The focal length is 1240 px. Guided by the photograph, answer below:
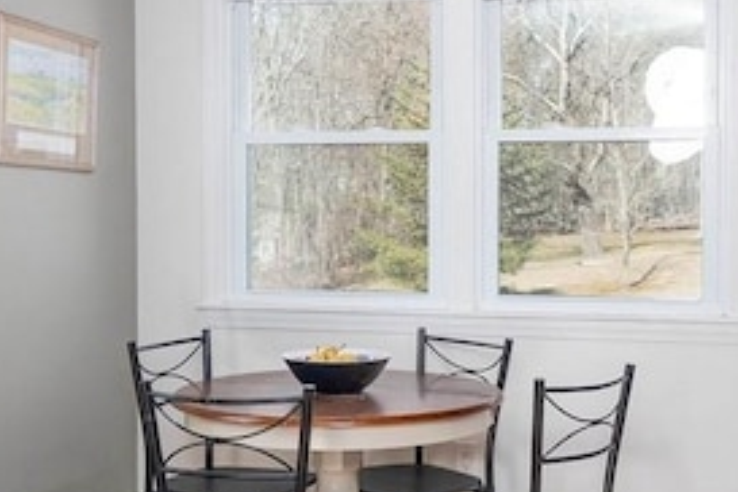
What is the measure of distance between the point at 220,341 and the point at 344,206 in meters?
0.64

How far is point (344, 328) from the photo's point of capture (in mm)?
4157

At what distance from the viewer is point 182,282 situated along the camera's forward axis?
4.32 meters

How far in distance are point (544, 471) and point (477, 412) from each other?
94cm

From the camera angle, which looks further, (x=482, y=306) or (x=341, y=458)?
(x=482, y=306)

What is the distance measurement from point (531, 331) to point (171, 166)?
1365mm

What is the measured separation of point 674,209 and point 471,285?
693 mm

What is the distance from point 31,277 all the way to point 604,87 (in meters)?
1.90

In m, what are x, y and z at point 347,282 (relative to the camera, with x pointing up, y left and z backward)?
(-0.12, 0.08, -4.28)

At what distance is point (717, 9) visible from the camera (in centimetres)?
387

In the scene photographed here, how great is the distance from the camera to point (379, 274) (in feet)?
13.9

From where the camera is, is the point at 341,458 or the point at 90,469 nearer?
the point at 341,458

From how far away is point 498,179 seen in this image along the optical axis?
4.09m

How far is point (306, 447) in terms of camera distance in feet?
9.26

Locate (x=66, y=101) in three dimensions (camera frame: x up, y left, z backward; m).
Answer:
(0.45, 0.95, -3.85)

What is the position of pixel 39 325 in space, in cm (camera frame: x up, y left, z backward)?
(-24, 100, -376)

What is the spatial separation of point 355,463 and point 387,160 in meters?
1.15

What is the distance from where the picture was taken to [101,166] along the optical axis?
4094mm

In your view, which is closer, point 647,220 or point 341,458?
point 341,458

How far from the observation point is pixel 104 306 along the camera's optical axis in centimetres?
414

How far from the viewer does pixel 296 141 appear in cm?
427
